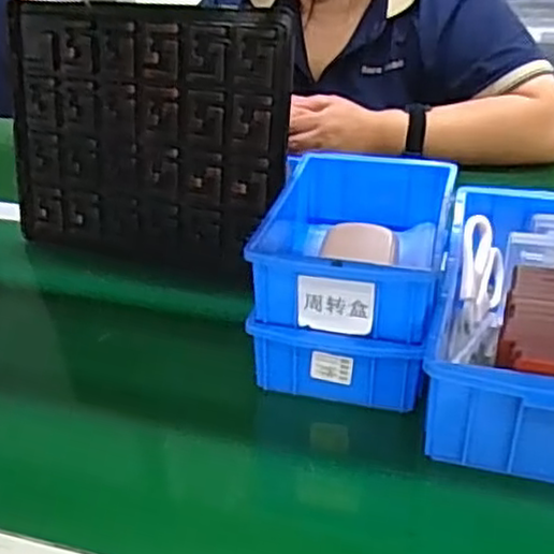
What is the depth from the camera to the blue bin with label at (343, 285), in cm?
60.6
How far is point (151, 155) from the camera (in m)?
0.737
